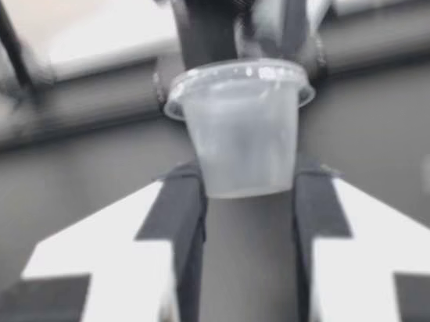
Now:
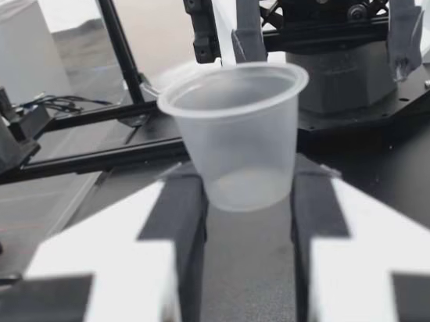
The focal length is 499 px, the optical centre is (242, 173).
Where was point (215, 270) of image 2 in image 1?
hidden
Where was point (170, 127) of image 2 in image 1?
[57, 99]
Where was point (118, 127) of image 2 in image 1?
[0, 101]
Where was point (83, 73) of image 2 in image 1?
out of view
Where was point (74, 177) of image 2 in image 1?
out of view
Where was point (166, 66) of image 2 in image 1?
[51, 32]
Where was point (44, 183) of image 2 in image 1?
out of view
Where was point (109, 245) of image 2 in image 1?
on the gripper
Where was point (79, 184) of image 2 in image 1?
out of view
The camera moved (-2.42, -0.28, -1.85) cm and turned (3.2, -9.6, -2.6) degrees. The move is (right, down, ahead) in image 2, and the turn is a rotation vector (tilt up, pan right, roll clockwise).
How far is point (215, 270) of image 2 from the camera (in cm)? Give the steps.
Match in image 1: hidden, so can't triangulate
Depth by eye ≈ 42.2 cm
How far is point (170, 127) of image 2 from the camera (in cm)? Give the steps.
Match in image 1: (57, 99)
Lens distortion: small
With the camera's turn undone = (57, 99) rotated by (-3.2, 9.6, 2.6) degrees = (151, 124)
Parallax in x = 151 - 170 = -19 px
Pixels from centre = 151 - 242 = -91 px
Depth = (focal length × move right - pixels from centre × move ahead) / parallax = (499 × (-2.42) - (-91) × (-1.85)) / (-19) = (-1207.58 - 168.35) / (-19) = -1375.93 / (-19) = 72.4 cm
